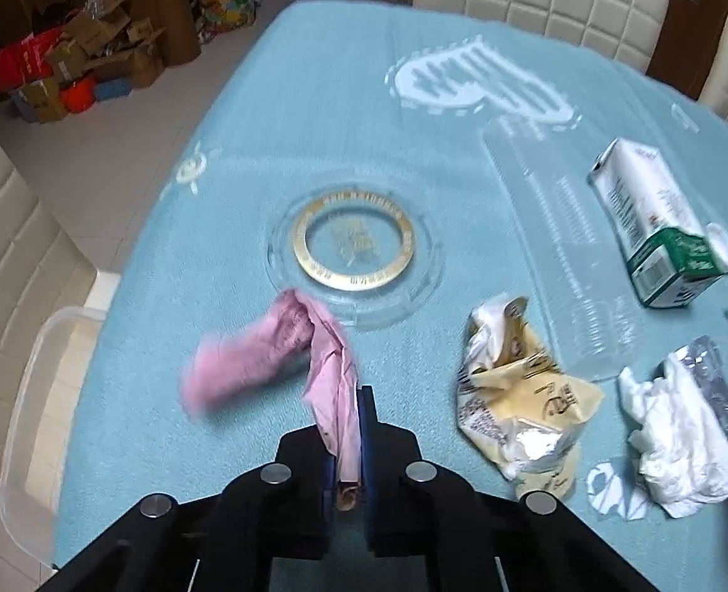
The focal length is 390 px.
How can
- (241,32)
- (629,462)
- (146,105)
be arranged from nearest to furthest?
(629,462)
(146,105)
(241,32)

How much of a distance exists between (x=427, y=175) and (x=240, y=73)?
19.1 centimetres

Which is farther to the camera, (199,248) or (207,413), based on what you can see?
(199,248)

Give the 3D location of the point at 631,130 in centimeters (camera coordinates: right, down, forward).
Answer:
(24.6, -15.1, 26.5)

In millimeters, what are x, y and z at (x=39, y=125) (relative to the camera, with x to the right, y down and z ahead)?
(-1874, -1014, 1473)

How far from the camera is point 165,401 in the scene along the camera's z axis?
14.6 centimetres

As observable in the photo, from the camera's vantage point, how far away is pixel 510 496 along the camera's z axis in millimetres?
133

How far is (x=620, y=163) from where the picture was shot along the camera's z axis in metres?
0.189

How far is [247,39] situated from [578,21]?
199.7cm

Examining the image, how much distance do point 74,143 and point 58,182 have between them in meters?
0.275

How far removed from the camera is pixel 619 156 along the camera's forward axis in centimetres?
18.9

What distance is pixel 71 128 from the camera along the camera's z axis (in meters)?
1.419

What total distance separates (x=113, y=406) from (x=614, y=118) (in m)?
0.422

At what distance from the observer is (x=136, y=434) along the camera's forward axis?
0.137 m

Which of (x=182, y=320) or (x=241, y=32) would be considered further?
(x=241, y=32)

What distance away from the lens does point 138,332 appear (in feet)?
0.523

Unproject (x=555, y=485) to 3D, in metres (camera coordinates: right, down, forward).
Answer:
(0.079, 0.077, 0.129)

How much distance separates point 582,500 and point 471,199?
0.538 ft

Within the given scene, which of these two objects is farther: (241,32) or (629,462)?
(241,32)

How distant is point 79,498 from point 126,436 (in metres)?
0.042

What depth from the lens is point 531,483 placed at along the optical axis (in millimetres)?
123

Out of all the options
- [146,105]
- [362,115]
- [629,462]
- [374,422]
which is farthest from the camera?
[146,105]

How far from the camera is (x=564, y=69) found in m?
0.306
